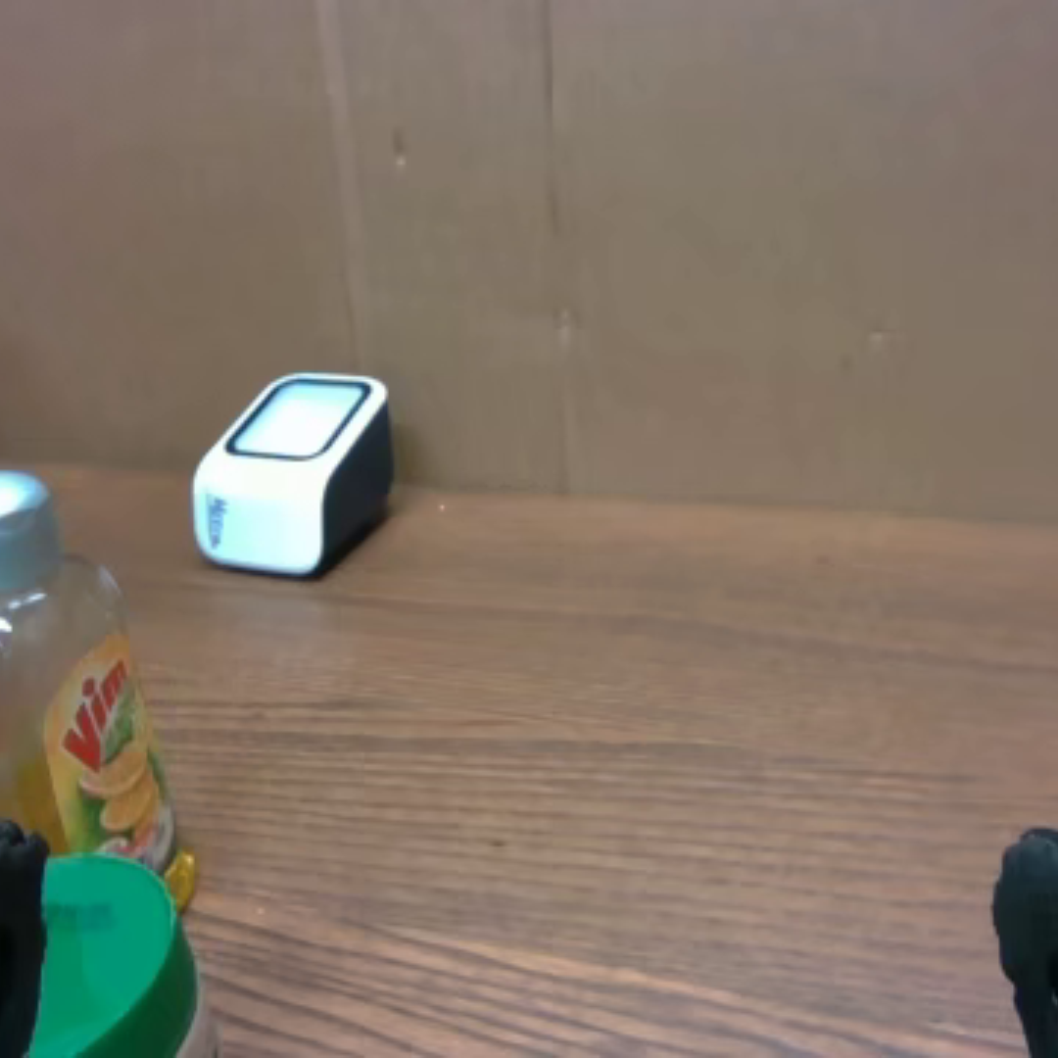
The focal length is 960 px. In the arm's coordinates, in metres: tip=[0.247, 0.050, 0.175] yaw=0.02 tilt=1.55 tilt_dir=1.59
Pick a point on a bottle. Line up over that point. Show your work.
Bottle: at (39, 689)
Spot straight below the gripper: below the image
Gap right in the image ≈ -0.150 m
Gap up in the image ≈ 0.154 m
Image right, in the arm's axes = (cos(yaw), sin(yaw)) = (cos(0.02), sin(0.02)) = (1.000, 0.020)
Image up, in the arm's axes = (-sin(yaw), cos(yaw)) = (-0.020, 1.000)
Move = gap right × image right + gap up × image up = -0.150 × (1.000, 0.020) + 0.154 × (-0.020, 1.000) = (-0.153, 0.151) m
Goal = tip + move = (0.247, 0.050) + (-0.153, 0.151) = (0.094, 0.201) m
Length of the move = √((-0.153)² + 0.151²) = 0.215 m
Already lined up (within 0.02 m)? 0.215 ≥ 0.02, so no
